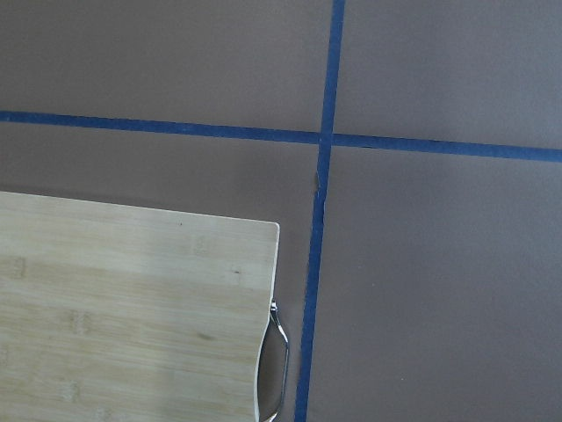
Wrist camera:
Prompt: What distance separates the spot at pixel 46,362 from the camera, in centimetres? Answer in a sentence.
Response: The camera sees the spot at pixel 46,362 at a depth of 33.9 cm.

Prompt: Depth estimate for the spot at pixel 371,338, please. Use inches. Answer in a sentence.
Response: The camera is separated from the spot at pixel 371,338 by 13.2 in.

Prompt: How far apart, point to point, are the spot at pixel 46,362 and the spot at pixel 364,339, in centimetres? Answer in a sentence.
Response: The estimated distance from the spot at pixel 364,339 to the spot at pixel 46,362 is 26.6 cm.

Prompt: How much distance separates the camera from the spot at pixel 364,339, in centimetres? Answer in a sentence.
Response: The spot at pixel 364,339 sits 33.6 cm from the camera.

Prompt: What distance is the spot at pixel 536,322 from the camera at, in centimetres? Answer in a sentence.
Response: Measured from the camera, the spot at pixel 536,322 is 32.5 cm away.

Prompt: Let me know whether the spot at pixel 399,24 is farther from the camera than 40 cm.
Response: No.

